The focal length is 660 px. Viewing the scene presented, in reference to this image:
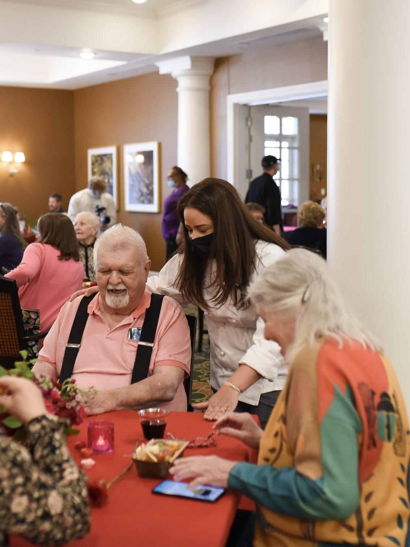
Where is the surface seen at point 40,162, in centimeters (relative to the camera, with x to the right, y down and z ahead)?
(-330, -222, 1318)

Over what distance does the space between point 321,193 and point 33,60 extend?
6783mm

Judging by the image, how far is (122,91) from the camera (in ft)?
38.5

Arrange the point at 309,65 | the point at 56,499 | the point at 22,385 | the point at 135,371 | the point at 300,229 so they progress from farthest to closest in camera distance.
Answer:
the point at 309,65, the point at 300,229, the point at 135,371, the point at 22,385, the point at 56,499

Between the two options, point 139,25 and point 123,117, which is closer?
point 139,25

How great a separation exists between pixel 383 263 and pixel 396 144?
490 mm

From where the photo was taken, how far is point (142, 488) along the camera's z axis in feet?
5.37

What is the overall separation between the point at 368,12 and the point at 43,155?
1128 centimetres

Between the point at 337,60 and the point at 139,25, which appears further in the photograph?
the point at 139,25

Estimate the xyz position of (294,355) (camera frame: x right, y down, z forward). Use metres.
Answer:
(0.21, 0.19, 1.51)

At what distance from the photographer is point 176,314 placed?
268cm

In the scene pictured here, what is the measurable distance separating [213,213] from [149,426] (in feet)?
3.10

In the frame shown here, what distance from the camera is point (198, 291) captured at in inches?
106

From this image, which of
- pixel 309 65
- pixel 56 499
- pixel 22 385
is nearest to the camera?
pixel 56 499

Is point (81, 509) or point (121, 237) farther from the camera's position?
point (121, 237)

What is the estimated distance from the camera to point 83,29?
8.59 metres

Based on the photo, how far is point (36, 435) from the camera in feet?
4.39

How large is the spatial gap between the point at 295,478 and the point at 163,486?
14.6 inches

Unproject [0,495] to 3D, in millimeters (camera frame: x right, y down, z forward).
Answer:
(-356, 387, 1150)

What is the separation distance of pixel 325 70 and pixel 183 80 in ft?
7.97

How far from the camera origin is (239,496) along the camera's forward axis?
1629 millimetres

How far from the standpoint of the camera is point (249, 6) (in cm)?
768

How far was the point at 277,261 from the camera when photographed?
65.1 inches
